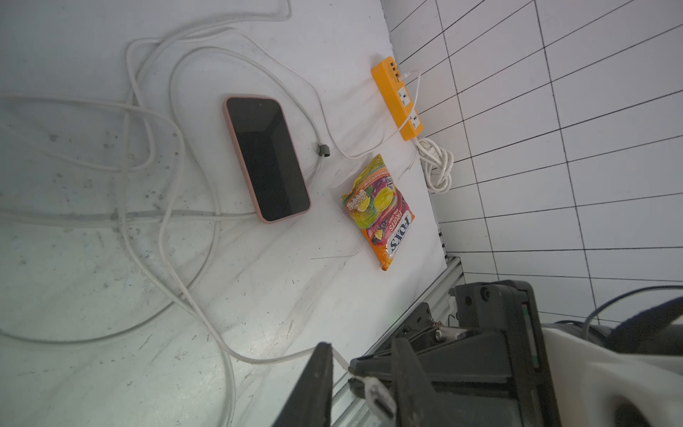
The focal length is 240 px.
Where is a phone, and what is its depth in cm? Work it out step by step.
Position in the image: (267, 158)
Edges: (240, 163), (294, 146)
Apparent span = √((294 - 240)² + (163 - 146)²) = 57 px
True span ≈ 7.5 cm
Distance from the camera = focal length · true span / apparent span = 240 · 7.5 / 57 = 31.6 cm
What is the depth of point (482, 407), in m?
0.12
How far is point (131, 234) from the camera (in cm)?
21.6
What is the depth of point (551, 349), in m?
0.12
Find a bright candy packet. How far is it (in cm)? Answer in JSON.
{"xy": [380, 210], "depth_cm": 40.9}
